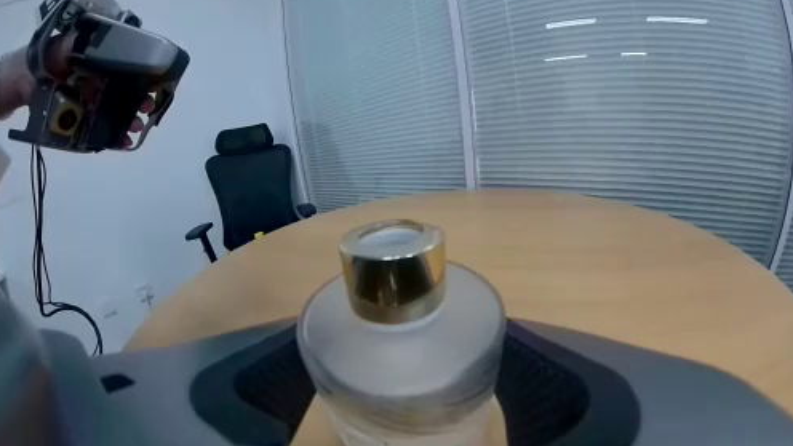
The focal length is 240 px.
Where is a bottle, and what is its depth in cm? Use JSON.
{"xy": [402, 339], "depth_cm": 6.3}
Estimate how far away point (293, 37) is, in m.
1.220
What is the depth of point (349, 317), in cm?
7.1
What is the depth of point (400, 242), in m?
0.068
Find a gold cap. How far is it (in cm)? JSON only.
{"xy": [394, 262], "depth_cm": 6.1}
